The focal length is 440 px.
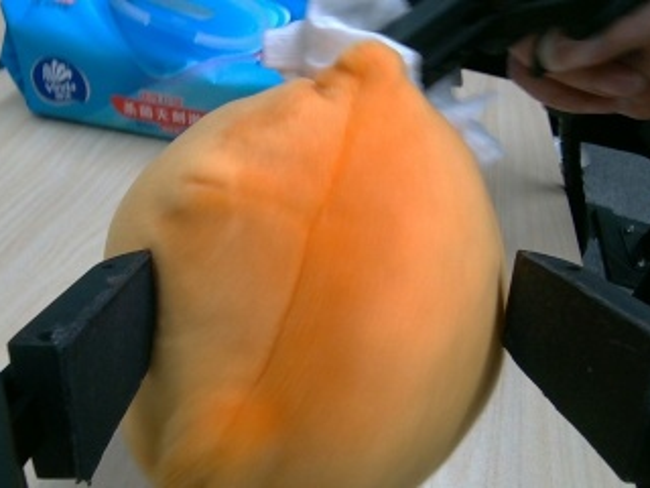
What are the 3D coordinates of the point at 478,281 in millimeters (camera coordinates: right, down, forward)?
(31, 8, 92)

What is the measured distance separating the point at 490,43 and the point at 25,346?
134 mm

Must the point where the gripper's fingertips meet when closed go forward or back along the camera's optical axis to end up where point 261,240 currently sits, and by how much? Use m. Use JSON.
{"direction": "back", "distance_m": 0.033}

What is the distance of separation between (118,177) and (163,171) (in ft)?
0.583

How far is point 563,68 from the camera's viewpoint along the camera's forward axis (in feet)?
0.514

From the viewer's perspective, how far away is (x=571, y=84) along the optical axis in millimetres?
184

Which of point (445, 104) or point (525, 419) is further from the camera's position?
point (525, 419)

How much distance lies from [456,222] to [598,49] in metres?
0.108

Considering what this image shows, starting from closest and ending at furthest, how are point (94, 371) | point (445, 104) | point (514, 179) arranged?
point (94, 371)
point (445, 104)
point (514, 179)

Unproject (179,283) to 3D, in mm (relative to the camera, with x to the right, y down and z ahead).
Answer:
(-29, 8, 86)

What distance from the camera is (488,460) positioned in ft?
0.569

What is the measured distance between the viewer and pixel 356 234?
81 millimetres

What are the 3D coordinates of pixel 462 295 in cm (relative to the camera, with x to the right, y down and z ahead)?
(2.6, 1.0, 8.8)

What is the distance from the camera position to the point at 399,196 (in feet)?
0.274

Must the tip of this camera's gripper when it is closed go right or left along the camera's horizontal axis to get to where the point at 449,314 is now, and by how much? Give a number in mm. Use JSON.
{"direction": "right", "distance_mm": 22}

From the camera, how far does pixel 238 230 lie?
8.2cm

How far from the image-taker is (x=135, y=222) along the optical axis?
9.2 cm

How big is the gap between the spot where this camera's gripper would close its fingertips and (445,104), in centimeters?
6.7

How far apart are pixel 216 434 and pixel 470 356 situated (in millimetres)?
51

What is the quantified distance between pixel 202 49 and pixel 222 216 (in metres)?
0.197

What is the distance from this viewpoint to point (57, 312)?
65 mm

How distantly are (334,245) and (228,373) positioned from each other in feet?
0.100

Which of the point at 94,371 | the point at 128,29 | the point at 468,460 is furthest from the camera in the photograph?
the point at 128,29

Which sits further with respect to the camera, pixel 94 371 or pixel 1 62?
pixel 1 62

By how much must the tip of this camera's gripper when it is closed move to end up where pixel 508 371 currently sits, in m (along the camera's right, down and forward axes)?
(0.080, 0.049, 0.088)

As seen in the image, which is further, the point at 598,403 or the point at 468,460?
the point at 468,460

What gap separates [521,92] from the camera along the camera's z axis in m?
0.398
